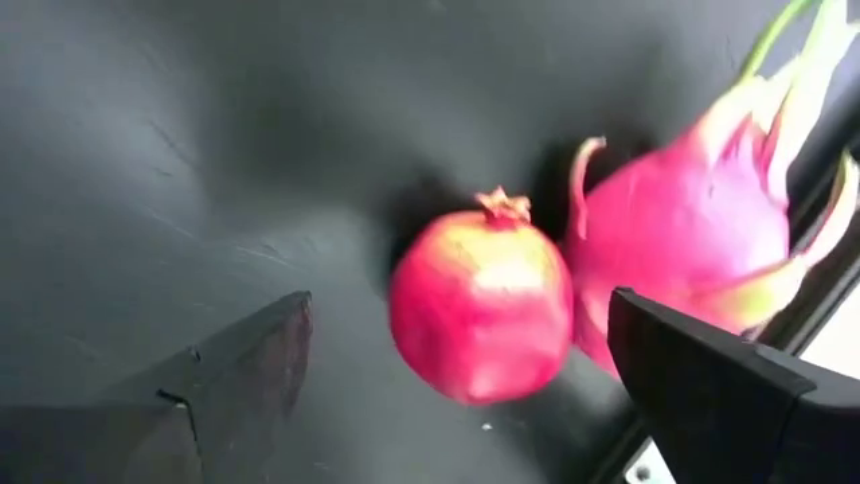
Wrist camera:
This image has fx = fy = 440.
**Before the grasp: does the pomegranate fit within a 10 centimetres grip aperture?**
Yes

